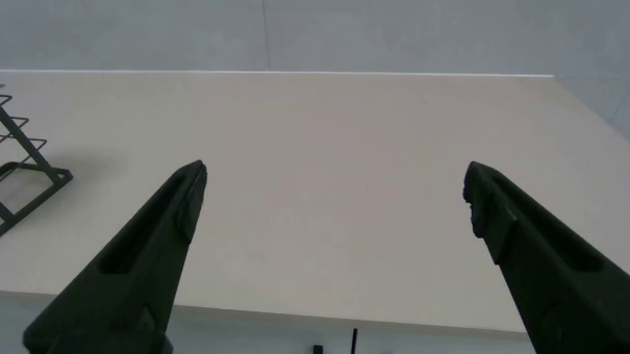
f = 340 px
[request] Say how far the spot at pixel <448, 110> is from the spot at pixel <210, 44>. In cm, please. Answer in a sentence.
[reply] The spot at pixel <448, 110> and the spot at pixel <210, 44> are 53.3 cm apart.
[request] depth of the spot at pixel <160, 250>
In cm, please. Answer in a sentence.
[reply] From the lens, the spot at pixel <160, 250> is about 8.1 cm away.
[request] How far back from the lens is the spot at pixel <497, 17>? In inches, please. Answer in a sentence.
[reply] The distance from the camera to the spot at pixel <497, 17> is 26.5 in.
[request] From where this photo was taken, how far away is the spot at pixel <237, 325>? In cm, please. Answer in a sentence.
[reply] The camera sees the spot at pixel <237, 325> at a depth of 33.9 cm.
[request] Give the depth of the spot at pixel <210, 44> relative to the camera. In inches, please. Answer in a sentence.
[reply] In this image, the depth of the spot at pixel <210, 44> is roughly 30.0 in.
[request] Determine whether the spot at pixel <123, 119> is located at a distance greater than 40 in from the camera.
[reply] No
